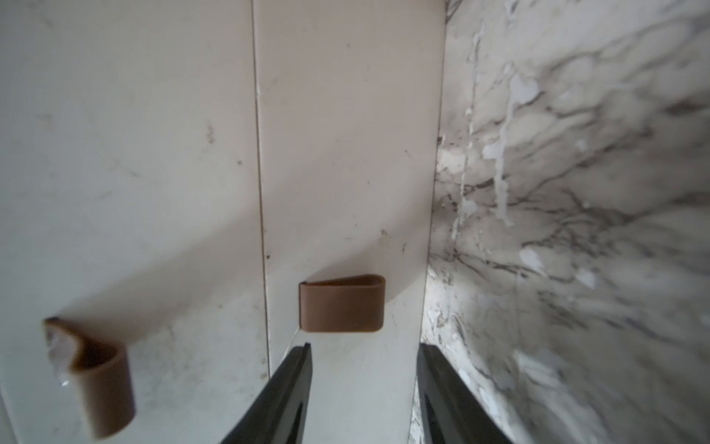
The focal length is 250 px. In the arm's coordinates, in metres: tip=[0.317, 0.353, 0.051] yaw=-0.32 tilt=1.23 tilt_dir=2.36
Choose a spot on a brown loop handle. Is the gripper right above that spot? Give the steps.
Brown loop handle: at (342, 304)
Going straight down, the gripper lands at: (358, 362)
Error right in the image: about -0.010 m
Error up in the image: about 0.018 m
Image right, in the arm's axes = (cos(yaw), sin(yaw)) = (cos(-0.32), sin(-0.32)) = (0.949, -0.315)
Image up, in the arm's axes = (-sin(yaw), cos(yaw)) = (0.315, 0.949)
Move = error right * image right + error up * image up = -0.010 * (0.949, -0.315) + 0.018 * (0.315, 0.949) = (-0.004, 0.020) m
New position = tip + move = (0.317, 0.353) + (-0.004, 0.020) = (0.313, 0.373) m
Length of the move = sqrt((-0.004)^2 + 0.020^2) = 0.02040 m
Lined up (within 0.02 m)? 0.02040 >= 0.02, so no
